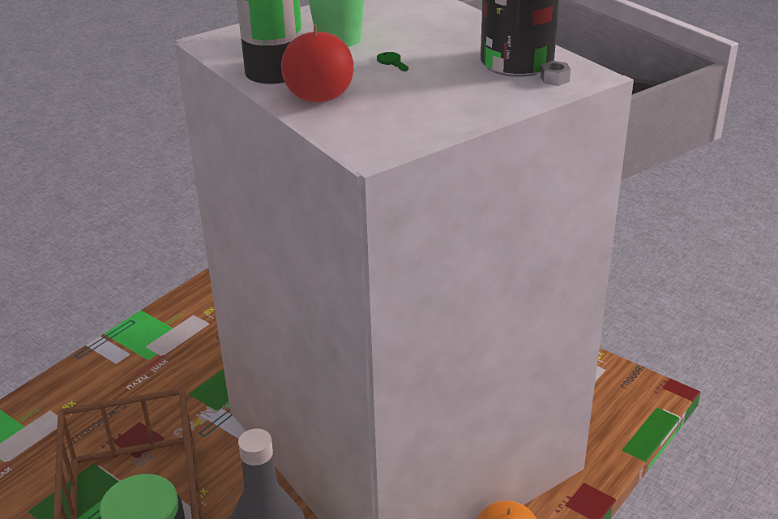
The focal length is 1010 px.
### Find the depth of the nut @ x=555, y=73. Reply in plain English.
Somewhere near 0.97 m.

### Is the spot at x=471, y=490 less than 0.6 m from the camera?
no

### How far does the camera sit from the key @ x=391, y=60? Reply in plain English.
About 1.02 m.

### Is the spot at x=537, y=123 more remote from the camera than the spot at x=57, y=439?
no

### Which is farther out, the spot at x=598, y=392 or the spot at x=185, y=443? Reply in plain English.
The spot at x=598, y=392 is further away.

